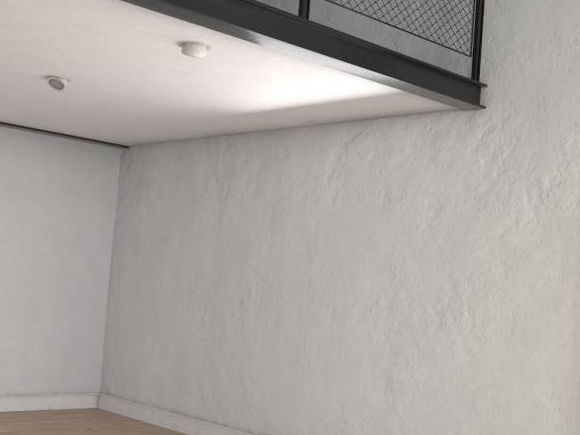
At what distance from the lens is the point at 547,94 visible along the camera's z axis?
5.15m

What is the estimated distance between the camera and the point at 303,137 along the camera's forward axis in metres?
6.65

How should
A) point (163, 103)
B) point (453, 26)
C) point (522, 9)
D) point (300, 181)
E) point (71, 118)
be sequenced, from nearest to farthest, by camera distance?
point (522, 9)
point (453, 26)
point (163, 103)
point (300, 181)
point (71, 118)

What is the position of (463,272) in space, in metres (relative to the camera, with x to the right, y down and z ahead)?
(1.07, 0.34, 5.45)

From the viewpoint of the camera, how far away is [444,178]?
5.63 meters

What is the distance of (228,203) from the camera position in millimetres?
7216

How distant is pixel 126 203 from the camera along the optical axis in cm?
834

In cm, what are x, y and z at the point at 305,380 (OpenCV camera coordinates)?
(11, 117, 635)

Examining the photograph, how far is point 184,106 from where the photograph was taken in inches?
245

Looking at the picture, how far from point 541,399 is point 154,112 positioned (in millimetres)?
3397

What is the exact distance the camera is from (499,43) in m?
5.44

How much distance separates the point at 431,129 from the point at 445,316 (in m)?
1.21

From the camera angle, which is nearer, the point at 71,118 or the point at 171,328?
the point at 71,118

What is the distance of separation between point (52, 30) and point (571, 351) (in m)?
3.23

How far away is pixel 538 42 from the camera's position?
523 cm

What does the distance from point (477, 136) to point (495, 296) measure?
0.99 metres

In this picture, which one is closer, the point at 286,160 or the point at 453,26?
the point at 453,26

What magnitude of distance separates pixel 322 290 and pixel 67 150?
3.10 meters

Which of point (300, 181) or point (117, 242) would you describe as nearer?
point (300, 181)

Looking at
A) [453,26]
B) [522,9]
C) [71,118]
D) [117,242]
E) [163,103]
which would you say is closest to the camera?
[522,9]

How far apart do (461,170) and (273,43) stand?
174 centimetres

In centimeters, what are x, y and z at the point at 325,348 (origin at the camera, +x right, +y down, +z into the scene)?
(25, 92, 624)

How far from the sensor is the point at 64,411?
7933 millimetres
